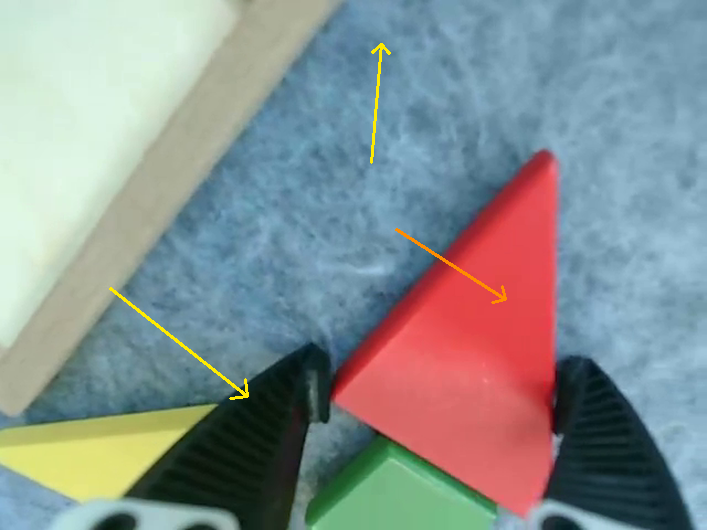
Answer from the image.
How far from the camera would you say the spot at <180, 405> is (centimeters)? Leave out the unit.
12.7

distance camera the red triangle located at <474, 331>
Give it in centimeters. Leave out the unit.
10.3

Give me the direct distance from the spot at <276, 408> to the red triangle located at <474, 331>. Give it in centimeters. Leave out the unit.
4.3

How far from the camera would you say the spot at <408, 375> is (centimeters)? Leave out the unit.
10.7

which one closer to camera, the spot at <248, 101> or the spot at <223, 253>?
spot at <248, 101>

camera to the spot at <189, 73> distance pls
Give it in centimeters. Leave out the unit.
8.7

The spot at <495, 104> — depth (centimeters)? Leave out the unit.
9.1

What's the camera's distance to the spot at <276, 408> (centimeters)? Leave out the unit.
9.8

